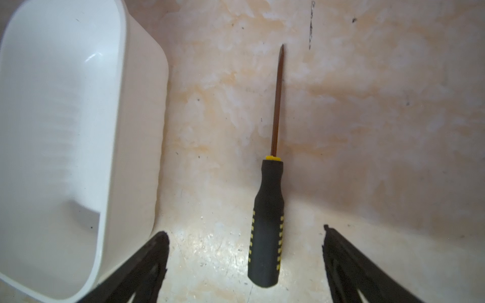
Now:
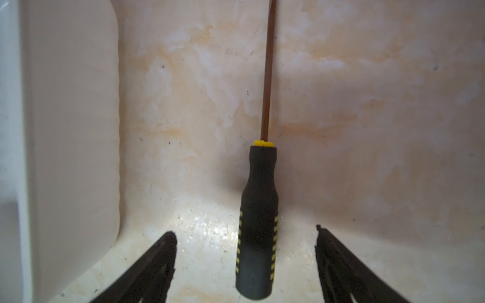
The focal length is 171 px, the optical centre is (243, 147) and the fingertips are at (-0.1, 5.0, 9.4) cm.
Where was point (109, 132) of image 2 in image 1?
[155, 147]
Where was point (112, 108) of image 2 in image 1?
[158, 129]
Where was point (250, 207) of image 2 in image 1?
[261, 207]
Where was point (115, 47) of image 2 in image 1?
[165, 86]
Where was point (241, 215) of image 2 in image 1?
[254, 214]
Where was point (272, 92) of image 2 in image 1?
[280, 119]
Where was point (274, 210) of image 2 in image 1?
[281, 212]
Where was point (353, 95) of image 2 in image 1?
[343, 123]
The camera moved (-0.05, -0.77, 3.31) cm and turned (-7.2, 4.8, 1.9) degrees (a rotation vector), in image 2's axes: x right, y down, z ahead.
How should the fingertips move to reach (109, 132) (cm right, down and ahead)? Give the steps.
Match in image 1: (155, 147)
Lens distortion: small
Without the rotation = (155, 147) rotated by (7.2, -4.8, -1.9) degrees = (135, 128)
Disparity in x = 135 - 109 = 26 px
Pixels from centre = 135 - 243 = -108 px
Depth = (focal length * move right - pixels from centre * move ahead) / disparity = (171 * (-0.05) - (-108) * 3.31) / 26 = (-8.55 - (-357.48)) / 26 = 348.93 / 26 = 13.4 cm
Right of the camera = (x - centre x) * depth / focal length = (109 - 243) * 13.4 / 171 = -10.5 cm
Down from the camera = (y - centre y) * depth / focal length = (132 - 147) * 13.4 / 171 = -1.2 cm
From the fingertips = (right, down, depth) - fingertips = (-10.5, -1.2, 13.4) - (-0.1, 5.0, 9.4) = (-10.4, -6.2, 4.0) cm
Between the fingers? no
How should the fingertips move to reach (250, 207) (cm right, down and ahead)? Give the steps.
Match in image 1: (261, 207)
Lens distortion: small
Without the rotation = (261, 207) rotated by (7.2, -4.8, -1.9) degrees = (248, 183)
Disparity in y = 183 - 207 = -24 px
Pixels from centre = 183 - 147 = 36 px
Depth = (focal length * move down - pixels from centre * move ahead) / disparity = (171 * (-0.77) - 36 * 3.31) / (-24) = (-131.67 - 119.16) / (-24) = -250.83 / (-24) = 10.5 cm
Right of the camera ~ 0.4 cm
Down from the camera ~ 3.4 cm
From the fingertips = (right, down, depth) - fingertips = (0.4, 3.4, 10.5) - (-0.1, 5.0, 9.4) = (0.5, -1.6, 1.1) cm
Between the fingers? no
